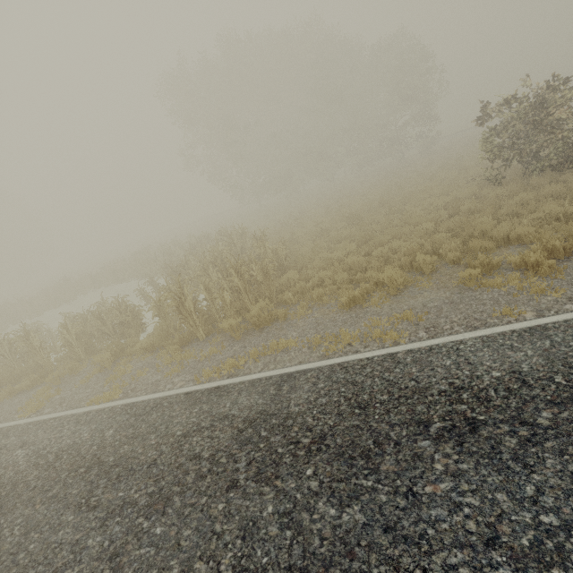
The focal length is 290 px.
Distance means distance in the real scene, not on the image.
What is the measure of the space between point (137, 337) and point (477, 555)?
1017cm

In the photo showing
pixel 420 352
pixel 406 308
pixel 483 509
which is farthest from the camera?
pixel 406 308

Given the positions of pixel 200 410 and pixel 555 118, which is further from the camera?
pixel 555 118

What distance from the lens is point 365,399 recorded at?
13.8 feet

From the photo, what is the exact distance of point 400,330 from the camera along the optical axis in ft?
18.8

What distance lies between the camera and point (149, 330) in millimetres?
12602

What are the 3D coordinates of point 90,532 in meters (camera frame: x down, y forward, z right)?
(3.14, 3.66, -2.50)

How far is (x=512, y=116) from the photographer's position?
10.5m

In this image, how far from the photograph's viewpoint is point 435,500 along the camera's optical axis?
277 centimetres

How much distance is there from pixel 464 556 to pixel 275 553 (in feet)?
5.51

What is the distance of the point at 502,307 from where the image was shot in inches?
212

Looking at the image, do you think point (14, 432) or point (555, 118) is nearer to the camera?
point (14, 432)

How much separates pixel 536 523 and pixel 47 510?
603 centimetres

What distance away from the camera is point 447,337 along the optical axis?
4930mm

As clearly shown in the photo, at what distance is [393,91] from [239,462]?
32691 millimetres

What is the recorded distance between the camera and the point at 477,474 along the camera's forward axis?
112 inches

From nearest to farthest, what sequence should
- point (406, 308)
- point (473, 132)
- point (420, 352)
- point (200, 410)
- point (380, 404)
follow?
point (380, 404), point (420, 352), point (200, 410), point (406, 308), point (473, 132)

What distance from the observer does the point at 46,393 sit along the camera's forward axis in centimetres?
858

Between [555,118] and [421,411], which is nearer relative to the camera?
[421,411]

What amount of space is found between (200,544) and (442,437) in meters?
2.94

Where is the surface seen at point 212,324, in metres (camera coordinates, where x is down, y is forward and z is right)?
(1.23, 9.26, -2.39)
